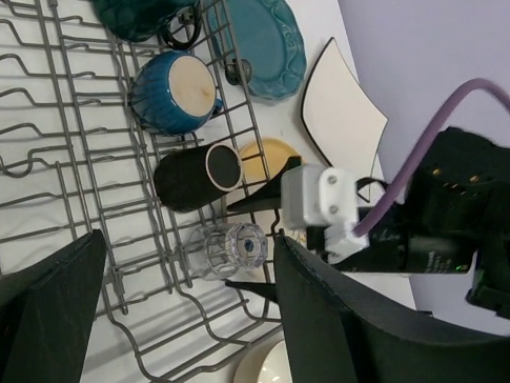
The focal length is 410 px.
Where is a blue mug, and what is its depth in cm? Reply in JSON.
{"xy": [171, 99], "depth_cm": 39.7}
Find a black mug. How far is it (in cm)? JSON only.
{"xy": [192, 176], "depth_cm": 40.2}
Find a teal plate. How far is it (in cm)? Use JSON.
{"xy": [270, 41], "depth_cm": 62.9}
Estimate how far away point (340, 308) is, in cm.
8.2
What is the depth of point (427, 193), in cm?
28.2
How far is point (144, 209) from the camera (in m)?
0.436
